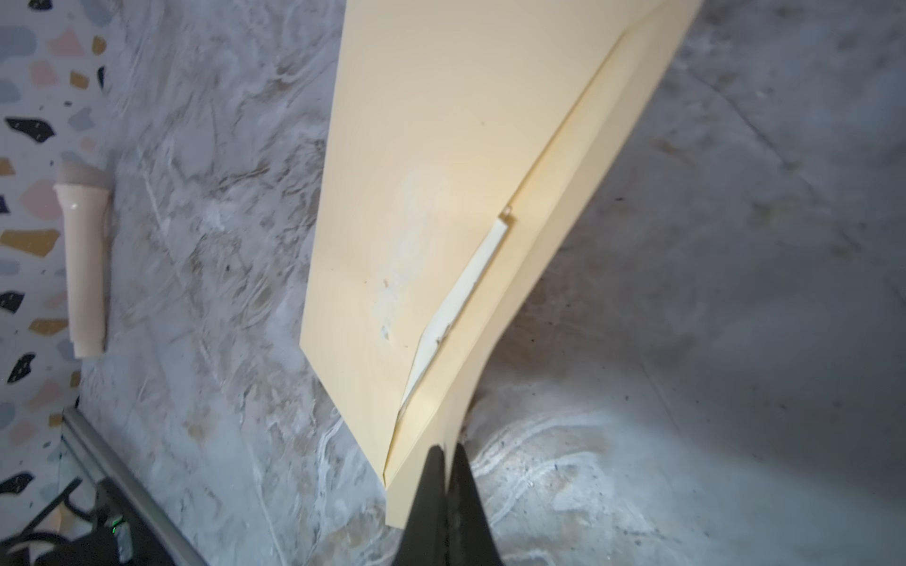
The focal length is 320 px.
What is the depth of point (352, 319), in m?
0.194
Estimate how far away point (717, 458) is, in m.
0.114
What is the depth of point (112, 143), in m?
0.442
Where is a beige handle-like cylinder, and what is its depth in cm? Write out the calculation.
Position in the image: (83, 201)
Endpoints: (81, 185), (99, 354)
Span in pixels = sqrt((99 - 81)**2 + (354 - 185)**2) = 170 px
Real span ~ 20.7 cm
Distance = focal length * real span / span in pixels = 320 * 20.7 / 170 = 39.0 cm
